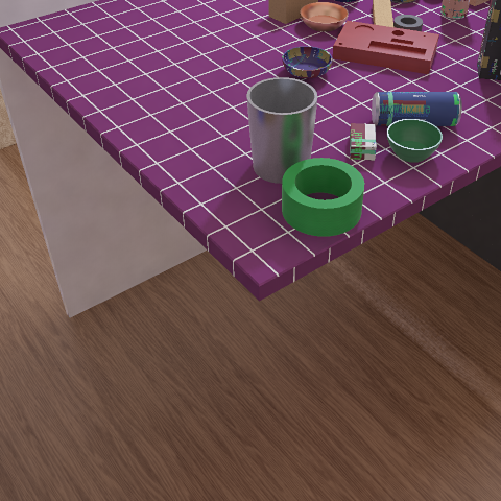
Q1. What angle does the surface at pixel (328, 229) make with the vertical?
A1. about 0°

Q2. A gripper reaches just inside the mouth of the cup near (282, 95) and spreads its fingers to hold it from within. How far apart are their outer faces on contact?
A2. about 88 millimetres

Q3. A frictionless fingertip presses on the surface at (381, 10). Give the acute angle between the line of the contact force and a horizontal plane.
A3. about 90°

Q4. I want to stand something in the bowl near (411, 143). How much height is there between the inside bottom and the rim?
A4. about 30 millimetres

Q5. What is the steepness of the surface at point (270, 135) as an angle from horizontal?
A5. about 87°

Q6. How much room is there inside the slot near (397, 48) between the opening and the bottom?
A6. about 8 millimetres

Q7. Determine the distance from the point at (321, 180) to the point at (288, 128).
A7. about 89 millimetres

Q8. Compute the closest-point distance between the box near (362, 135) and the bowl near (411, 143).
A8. about 17 millimetres

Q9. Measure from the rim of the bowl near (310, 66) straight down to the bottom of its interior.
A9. about 23 millimetres

